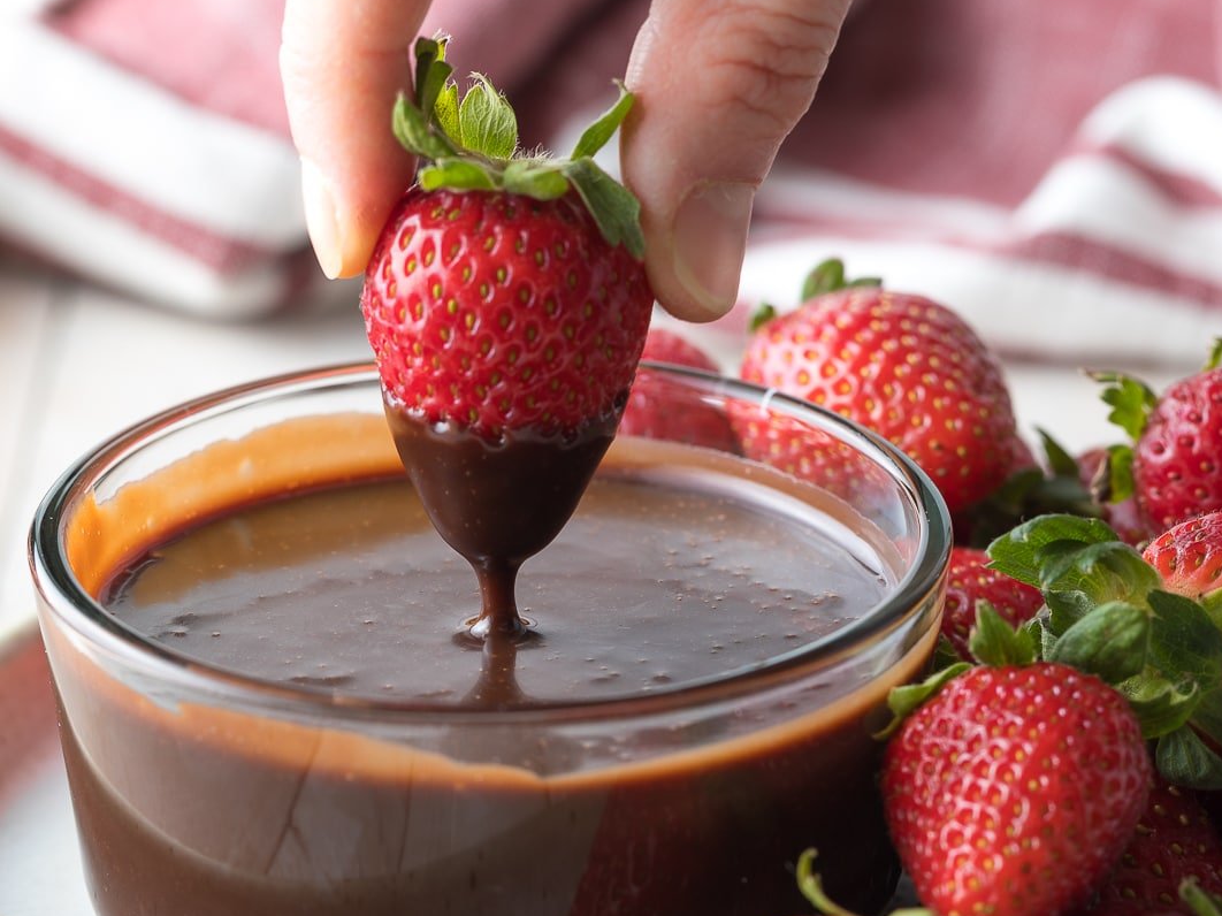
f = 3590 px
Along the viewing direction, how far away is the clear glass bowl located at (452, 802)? 17.2in.
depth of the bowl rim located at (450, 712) 16.9in.
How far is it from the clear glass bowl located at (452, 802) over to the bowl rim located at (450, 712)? 0.5in.
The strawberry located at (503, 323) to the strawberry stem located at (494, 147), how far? 1.2in.
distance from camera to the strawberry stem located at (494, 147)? 18.6in.
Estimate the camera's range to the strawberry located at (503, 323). 17.8in.
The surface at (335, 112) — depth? 18.7in.
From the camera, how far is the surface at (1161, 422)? 20.5in.
